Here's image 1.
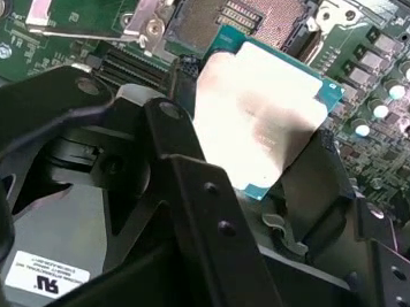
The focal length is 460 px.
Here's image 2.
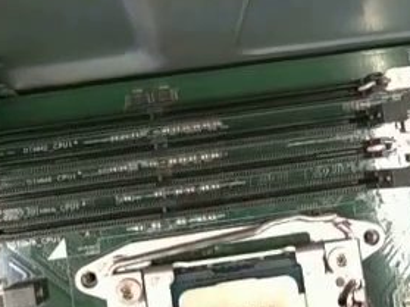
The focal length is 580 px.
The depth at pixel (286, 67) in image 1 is 14.2 centimeters.
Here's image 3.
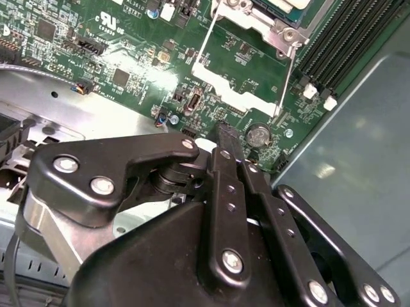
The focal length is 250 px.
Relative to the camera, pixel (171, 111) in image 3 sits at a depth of 21.2 centimeters.
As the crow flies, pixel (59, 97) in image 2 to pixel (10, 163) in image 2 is 2.7 centimeters.
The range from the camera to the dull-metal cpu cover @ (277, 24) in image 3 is 17.3 centimeters.
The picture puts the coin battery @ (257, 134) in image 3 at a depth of 21.9 centimeters.
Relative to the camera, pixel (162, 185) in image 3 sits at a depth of 11.2 centimeters.
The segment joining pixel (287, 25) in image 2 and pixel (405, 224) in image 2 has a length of 8.1 centimeters.
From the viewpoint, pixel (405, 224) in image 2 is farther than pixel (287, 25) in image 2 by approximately 3.1 centimeters.
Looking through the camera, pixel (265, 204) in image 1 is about 28.6 centimeters away.
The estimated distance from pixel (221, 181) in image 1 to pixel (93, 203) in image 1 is 13.9 centimeters.
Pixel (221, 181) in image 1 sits 9.4 centimeters from the camera.
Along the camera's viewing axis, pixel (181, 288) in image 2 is 18.6 centimeters out.
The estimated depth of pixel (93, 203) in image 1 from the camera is 22.0 centimeters.
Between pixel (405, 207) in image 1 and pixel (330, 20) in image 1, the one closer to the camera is pixel (330, 20) in image 1.
